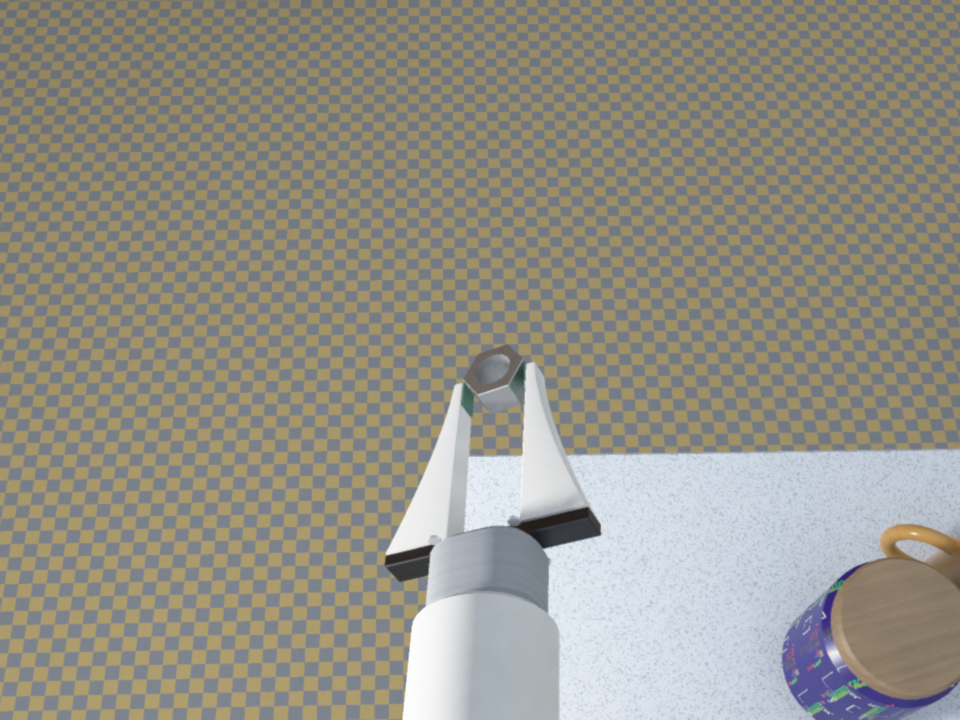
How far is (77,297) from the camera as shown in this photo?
5.585ft

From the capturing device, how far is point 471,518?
31.60 inches

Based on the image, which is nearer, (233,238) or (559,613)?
(559,613)

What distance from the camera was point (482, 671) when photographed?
1.310 ft

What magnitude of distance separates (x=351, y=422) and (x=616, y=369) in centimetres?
37.6

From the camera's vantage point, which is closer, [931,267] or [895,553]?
[895,553]

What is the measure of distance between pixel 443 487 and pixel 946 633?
33.3cm

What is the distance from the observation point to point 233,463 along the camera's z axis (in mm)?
1596

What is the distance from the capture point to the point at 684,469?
820mm

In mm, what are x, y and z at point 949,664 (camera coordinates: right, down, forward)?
(256, 166, 647)

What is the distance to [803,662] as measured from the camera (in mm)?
713

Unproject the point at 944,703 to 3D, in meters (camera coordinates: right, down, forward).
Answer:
(0.295, 0.218, 0.754)

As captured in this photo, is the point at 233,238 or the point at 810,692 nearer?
the point at 810,692

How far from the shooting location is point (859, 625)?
655mm

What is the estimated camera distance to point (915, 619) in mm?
657

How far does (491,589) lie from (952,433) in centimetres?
136.3

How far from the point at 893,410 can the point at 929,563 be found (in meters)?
0.927
